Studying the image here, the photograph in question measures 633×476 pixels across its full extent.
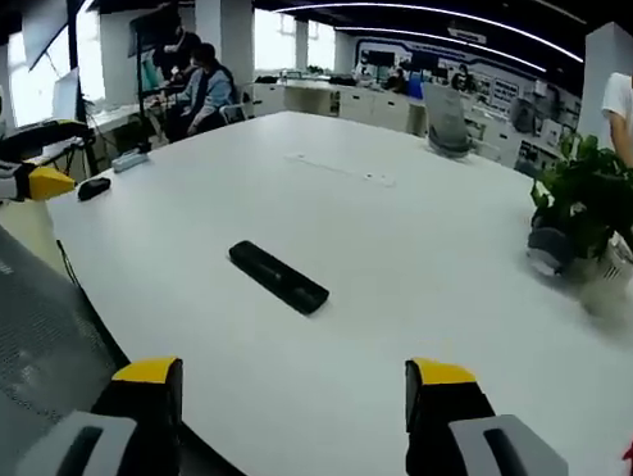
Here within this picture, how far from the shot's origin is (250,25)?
3.25m

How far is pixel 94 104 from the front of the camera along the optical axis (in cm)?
221.1

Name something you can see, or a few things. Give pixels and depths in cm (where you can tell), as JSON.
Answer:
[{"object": "smooth white desk", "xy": [399, 240], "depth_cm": 42.0}, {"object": "leafy potted plant", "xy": [593, 217]}, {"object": "remote control", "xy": [278, 277], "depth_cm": 32.2}]

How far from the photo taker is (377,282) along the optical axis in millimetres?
343

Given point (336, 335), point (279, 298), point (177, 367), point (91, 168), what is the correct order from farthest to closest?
point (91, 168) → point (279, 298) → point (336, 335) → point (177, 367)

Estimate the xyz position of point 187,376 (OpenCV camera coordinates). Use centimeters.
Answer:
(-12.3, 13.6, 21.7)

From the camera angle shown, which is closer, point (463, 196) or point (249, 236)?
point (249, 236)

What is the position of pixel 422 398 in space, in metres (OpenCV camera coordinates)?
(0.039, 0.057, 0.079)

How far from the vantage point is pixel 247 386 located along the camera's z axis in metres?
0.22

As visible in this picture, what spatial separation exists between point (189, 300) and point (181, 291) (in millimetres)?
20

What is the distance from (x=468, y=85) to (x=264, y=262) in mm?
5358

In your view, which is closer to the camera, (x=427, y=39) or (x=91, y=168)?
(x=91, y=168)

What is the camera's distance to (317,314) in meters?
0.30

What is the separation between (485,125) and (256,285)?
2.53 meters

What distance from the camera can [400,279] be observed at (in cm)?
34.9

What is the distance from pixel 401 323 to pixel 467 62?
630.5cm

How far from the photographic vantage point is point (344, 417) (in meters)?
0.20

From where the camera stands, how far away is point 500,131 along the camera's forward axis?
187.9 centimetres
